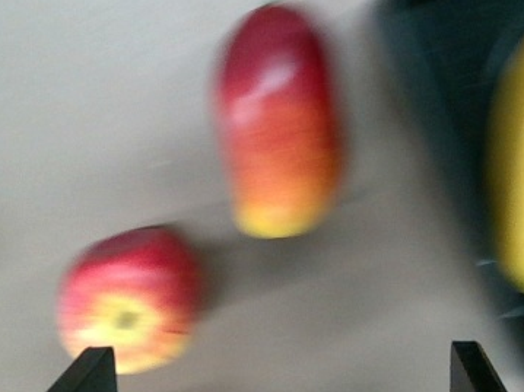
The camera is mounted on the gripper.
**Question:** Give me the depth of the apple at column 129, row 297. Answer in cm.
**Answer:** 29.2

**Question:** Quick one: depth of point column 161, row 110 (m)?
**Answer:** 0.322

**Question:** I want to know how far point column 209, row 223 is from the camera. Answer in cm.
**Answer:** 34.1

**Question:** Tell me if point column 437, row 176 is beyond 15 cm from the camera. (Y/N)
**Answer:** Y

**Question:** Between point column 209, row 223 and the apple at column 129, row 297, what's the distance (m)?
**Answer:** 0.069

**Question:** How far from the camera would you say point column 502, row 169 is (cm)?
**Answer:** 30.7

